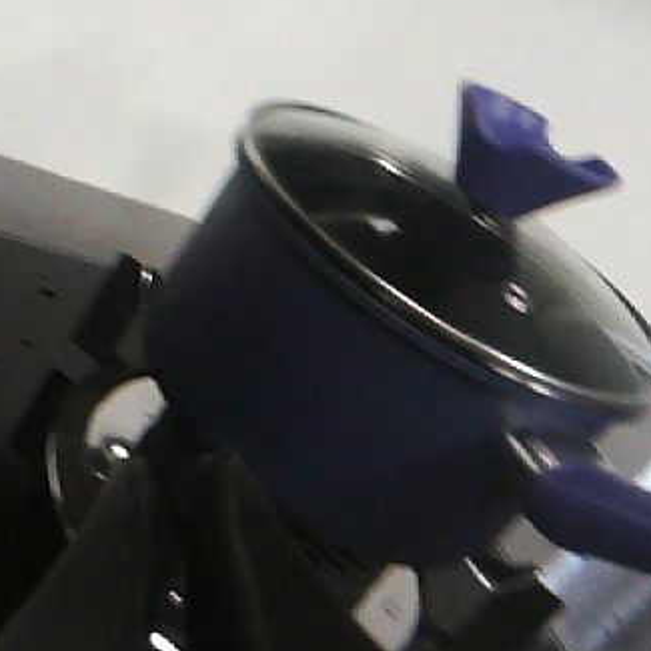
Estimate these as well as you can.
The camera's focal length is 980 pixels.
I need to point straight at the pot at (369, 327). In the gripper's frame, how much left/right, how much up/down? 0.056 m to the right, 0.047 m down.
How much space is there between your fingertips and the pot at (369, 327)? Approximately 0.173 m.
